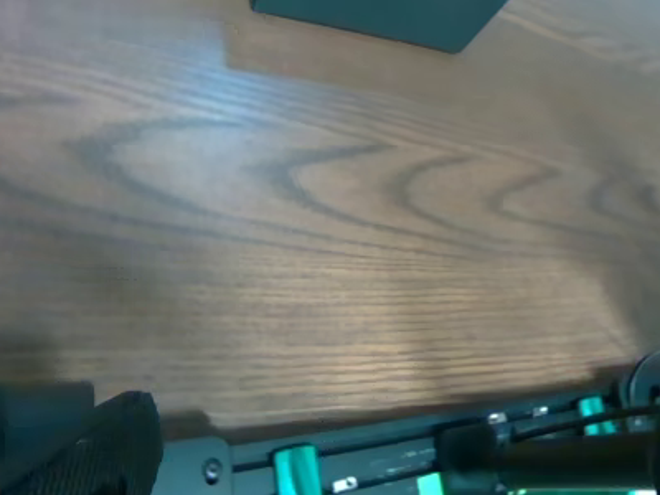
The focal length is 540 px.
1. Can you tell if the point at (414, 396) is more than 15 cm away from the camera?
Yes
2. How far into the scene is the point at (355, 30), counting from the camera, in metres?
0.450 m
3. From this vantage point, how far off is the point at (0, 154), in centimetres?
31.1 cm
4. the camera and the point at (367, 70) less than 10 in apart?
No
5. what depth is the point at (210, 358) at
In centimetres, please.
31.6 cm
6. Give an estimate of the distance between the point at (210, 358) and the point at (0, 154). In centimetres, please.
15.8 cm
